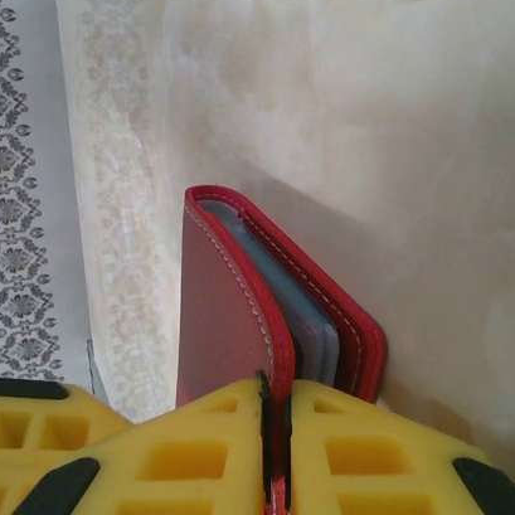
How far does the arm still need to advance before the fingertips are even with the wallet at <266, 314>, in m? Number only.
0.006
